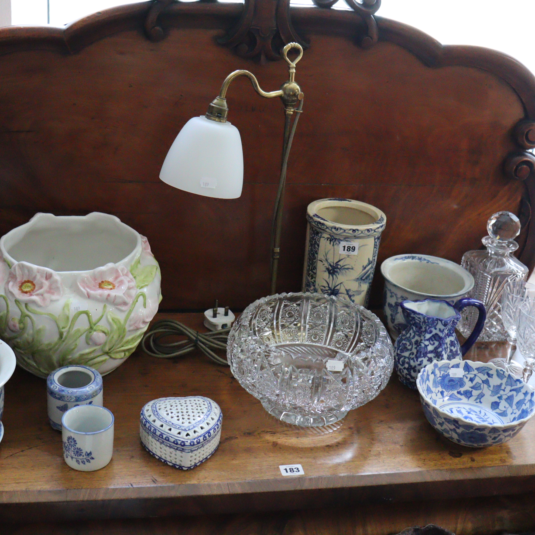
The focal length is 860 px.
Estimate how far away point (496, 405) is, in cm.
143.3
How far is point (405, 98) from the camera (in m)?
1.578
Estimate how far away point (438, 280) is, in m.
1.660
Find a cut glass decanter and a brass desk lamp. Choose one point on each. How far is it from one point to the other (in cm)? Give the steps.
Cut glass decanter: pixel (493, 274), depth ≈ 164.8 cm
Brass desk lamp: pixel (227, 151), depth ≈ 130.9 cm
Difference in the image plane ≈ 53.6 cm
Depth difference = 164.8 - 130.9 = 33.9 cm
Straight-line distance = √(difference in the image plane² + depth difference²) = √(53.6² + 33.9²) = 63.4 cm
